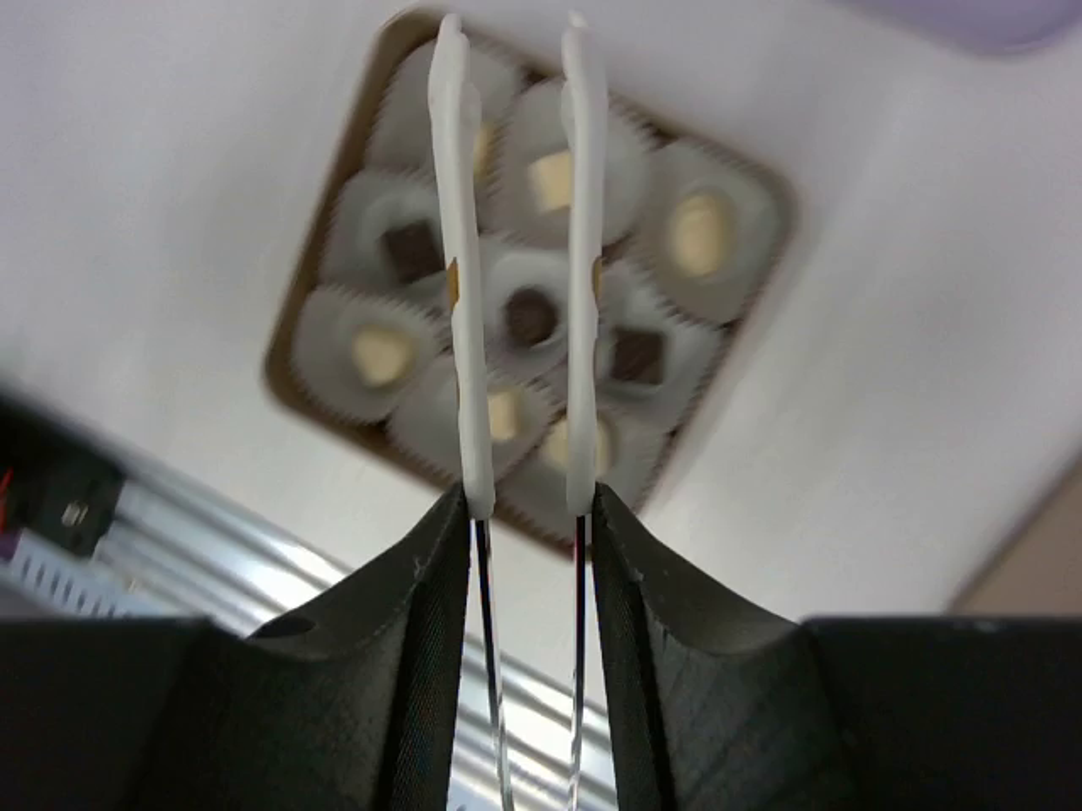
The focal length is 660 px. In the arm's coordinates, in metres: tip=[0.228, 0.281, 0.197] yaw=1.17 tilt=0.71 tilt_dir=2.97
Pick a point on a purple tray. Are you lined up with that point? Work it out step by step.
Purple tray: pixel (998, 26)
Going straight down, the gripper lands at: (601, 387)
Offset right in the picture ~ 0.160 m
Offset up in the picture ~ 0.153 m
Picture right, in the arm's axes = (cos(yaw), sin(yaw)) = (cos(1.17), sin(1.17)) = (0.390, 0.921)
Picture up, in the arm's axes = (-sin(yaw), cos(yaw)) = (-0.921, 0.390)
Move = offset right * picture right + offset up * picture up = 0.160 * (0.390, 0.921) + 0.153 * (-0.921, 0.390) = (-0.079, 0.207) m
Target = tip + move = (0.228, 0.281) + (-0.079, 0.207) = (0.149, 0.488) m
Distance to move = sqrt((-0.079)**2 + 0.207**2) = 0.222 m
Lined up (within 0.02 m)? 0.222 >= 0.02, so no
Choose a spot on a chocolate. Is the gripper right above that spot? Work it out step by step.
Chocolate: pixel (411, 245)
Going straight down, the gripper lands at: (601, 387)
Offset right in the picture ~ -0.093 m
Offset up in the picture ~ 0.067 m
Picture right, in the arm's axes = (cos(yaw), sin(yaw)) = (cos(1.17), sin(1.17)) = (0.390, 0.921)
Picture up, in the arm's axes = (-sin(yaw), cos(yaw)) = (-0.921, 0.390)
Move = offset right * picture right + offset up * picture up = -0.093 * (0.390, 0.921) + 0.067 * (-0.921, 0.390) = (-0.098, -0.060) m
Target = tip + move = (0.228, 0.281) + (-0.098, -0.060) = (0.130, 0.221) m
Distance to move = sqrt((-0.098)**2 + (-0.060)**2) = 0.115 m
Lined up (within 0.02 m)? 0.115 >= 0.02, so no
